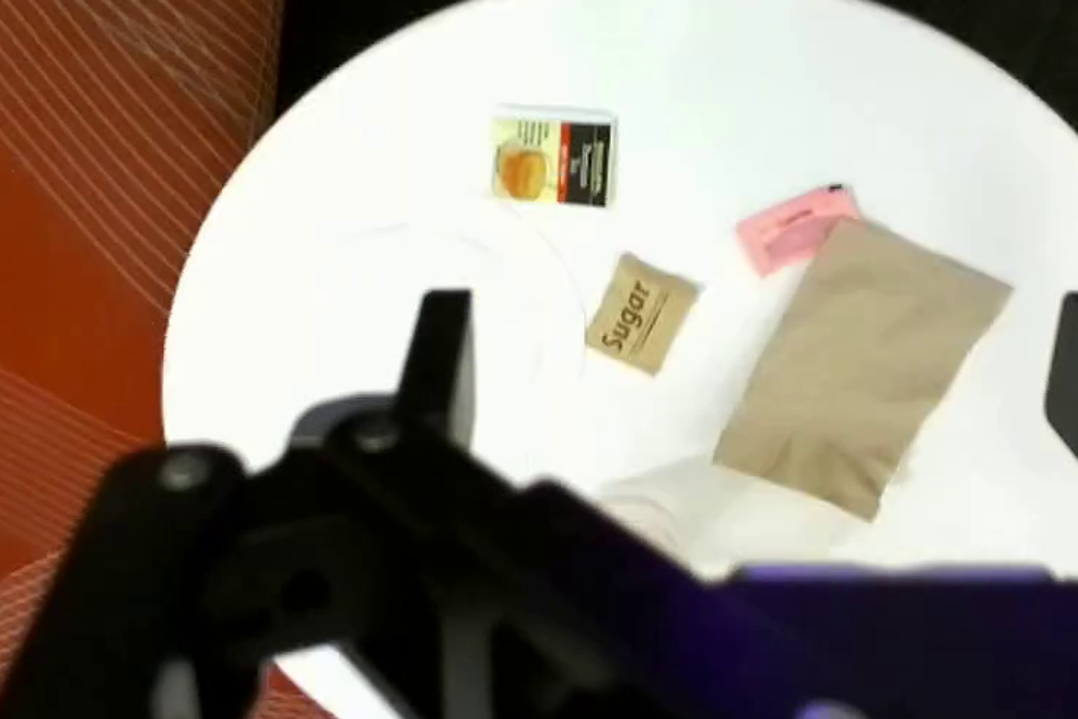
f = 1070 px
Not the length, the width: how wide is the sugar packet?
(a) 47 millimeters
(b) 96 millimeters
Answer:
a
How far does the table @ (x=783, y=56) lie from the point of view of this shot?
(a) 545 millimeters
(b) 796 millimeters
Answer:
a
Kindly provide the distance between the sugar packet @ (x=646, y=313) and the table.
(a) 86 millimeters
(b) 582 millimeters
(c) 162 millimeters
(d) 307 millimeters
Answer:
c
